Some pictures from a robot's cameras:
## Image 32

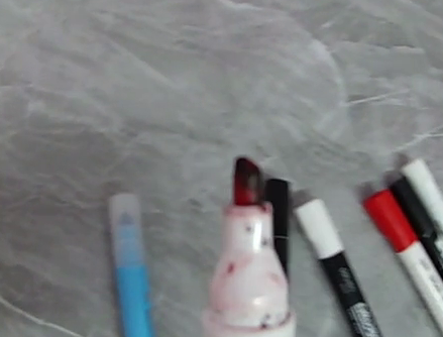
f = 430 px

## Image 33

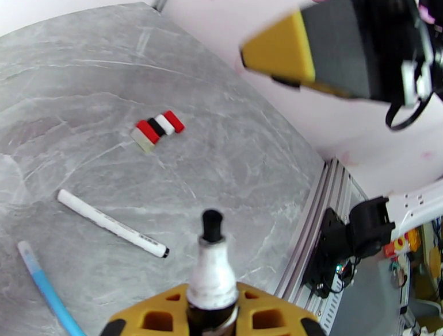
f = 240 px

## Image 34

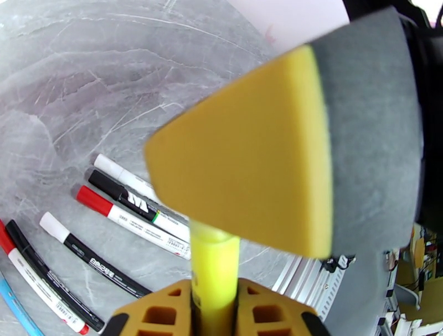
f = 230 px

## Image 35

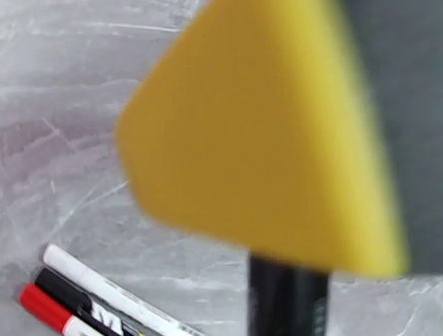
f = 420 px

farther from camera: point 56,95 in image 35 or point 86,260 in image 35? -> Point 56,95 in image 35
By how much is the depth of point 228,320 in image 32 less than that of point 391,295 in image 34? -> 0.470 m
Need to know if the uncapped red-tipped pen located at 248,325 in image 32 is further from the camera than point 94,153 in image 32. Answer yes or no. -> No
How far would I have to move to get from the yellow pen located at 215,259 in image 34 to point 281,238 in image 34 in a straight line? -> 0.034 m
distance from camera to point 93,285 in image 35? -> 0.260 m
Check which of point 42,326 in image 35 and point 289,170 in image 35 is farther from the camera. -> Point 42,326 in image 35
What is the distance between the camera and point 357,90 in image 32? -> 0.275 m
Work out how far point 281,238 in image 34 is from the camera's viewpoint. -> 0.035 m
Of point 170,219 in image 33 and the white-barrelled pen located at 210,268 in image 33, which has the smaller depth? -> The white-barrelled pen located at 210,268 in image 33
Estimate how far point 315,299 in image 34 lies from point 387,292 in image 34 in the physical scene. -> 0.507 m
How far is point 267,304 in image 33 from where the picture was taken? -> 0.069 m
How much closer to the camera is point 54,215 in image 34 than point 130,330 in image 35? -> 0.063 m
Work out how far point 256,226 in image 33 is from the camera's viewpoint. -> 0.362 m
